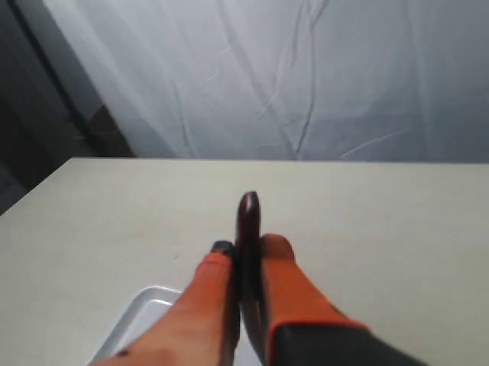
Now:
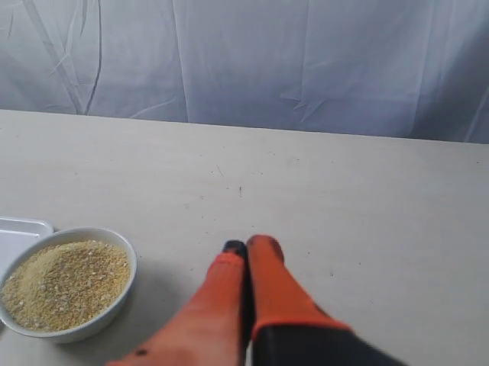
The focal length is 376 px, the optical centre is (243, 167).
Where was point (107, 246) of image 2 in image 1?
out of view
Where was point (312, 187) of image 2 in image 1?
out of view
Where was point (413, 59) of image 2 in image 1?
out of view
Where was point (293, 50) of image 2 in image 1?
out of view
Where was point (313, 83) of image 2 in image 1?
out of view
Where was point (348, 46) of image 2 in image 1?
out of view
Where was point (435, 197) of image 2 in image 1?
out of view
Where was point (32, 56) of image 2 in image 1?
[241, 100]
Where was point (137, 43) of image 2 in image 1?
[359, 69]
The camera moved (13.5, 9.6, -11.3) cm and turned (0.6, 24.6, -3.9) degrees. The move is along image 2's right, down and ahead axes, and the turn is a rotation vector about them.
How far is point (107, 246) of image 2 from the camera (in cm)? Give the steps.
Match in image 1: out of view, so can't triangulate
Depth by eye ≈ 40.7 cm
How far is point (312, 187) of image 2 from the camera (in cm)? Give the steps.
Match in image 1: out of view, so can't triangulate
Depth by eye ≈ 55.5 cm
